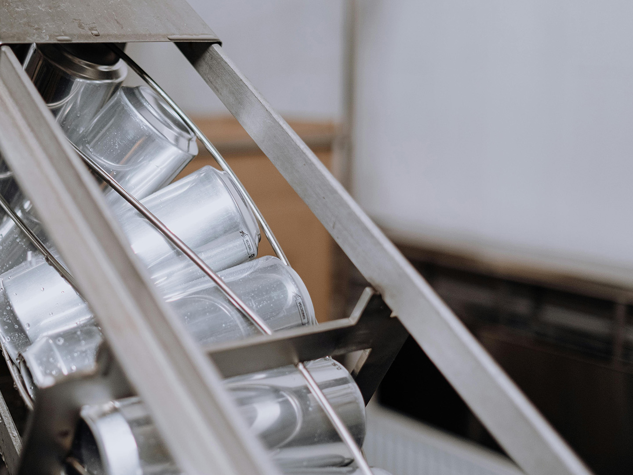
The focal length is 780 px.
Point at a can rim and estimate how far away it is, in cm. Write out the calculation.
Pixel: (81, 64)
Opposite edges: (34, 50), (126, 75)
Span in pixels = √((126 - 34)² + (75 - 50)²) = 95 px
Real span ≈ 5.8 cm
Distance from the camera = focal length × real span / span in pixels = 780 × 5.8 / 95 = 47.6 cm
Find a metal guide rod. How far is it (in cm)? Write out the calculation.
Pixel: (207, 146)
Opposite edges: (112, 43), (289, 263)
Span in pixels = √((289 - 112)² + (263 - 43)²) = 282 px
Real span ≈ 17.9 cm
Distance from the camera = focal length × real span / span in pixels = 780 × 17.9 / 282 = 49.5 cm
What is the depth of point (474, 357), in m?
0.36
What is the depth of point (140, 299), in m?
0.33
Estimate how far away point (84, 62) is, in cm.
48.4
